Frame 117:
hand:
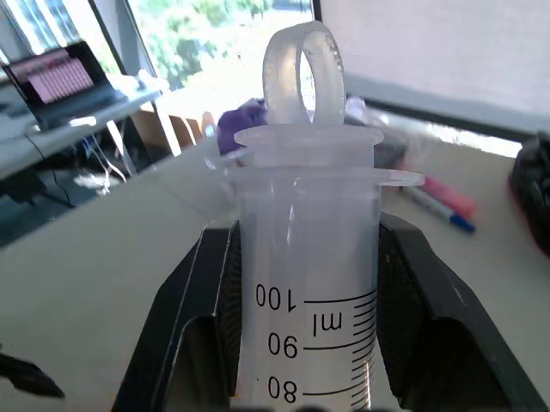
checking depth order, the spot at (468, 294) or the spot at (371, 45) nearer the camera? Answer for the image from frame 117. The spot at (468, 294)
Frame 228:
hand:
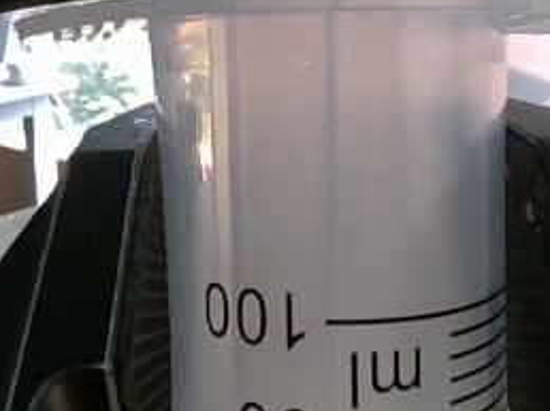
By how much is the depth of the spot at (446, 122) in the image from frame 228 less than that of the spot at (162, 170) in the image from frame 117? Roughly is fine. 0.63 m
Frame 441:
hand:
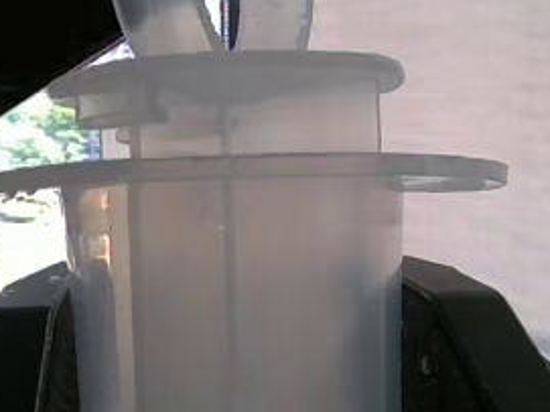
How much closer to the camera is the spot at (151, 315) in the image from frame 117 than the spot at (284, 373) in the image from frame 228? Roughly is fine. 0.02 m
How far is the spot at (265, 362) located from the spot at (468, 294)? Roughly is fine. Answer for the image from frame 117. Approx. 0.05 m
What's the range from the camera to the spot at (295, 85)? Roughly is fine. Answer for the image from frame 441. Approx. 0.08 m
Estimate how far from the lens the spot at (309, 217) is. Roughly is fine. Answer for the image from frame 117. Approx. 0.08 m
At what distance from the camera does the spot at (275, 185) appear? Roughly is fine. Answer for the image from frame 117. Approx. 0.08 m
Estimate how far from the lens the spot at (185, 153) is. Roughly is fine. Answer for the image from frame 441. Approx. 0.08 m
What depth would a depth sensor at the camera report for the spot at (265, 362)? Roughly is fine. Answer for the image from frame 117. Approx. 0.08 m
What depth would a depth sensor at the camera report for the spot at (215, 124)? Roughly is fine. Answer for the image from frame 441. Approx. 0.08 m
